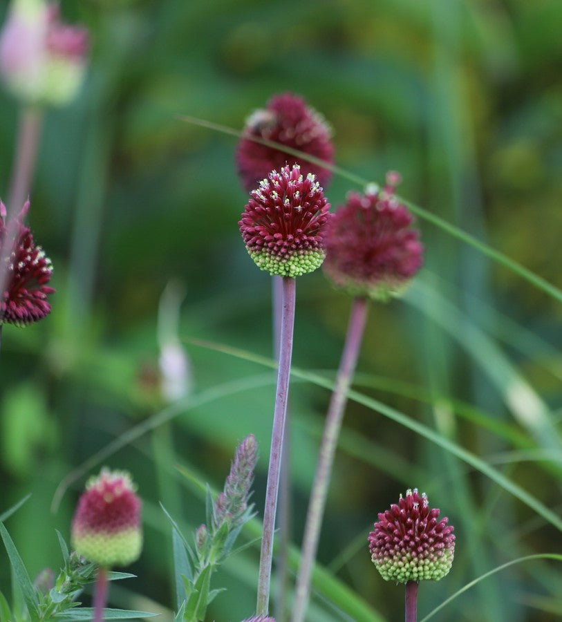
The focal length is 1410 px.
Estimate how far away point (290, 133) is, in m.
0.571
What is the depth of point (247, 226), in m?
0.433
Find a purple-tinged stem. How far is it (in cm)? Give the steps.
Position in the image: (278, 442)
Edges: (261, 614), (289, 276)
Size in pixels = √((289 − 261)² + (614 − 276)²) = 339 px
Actual size ≈ 9.8 cm
Depth = focal length × actual size ÷ size in pixels = 1410 × 9.8 ÷ 339 = 40.8 cm
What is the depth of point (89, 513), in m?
0.388
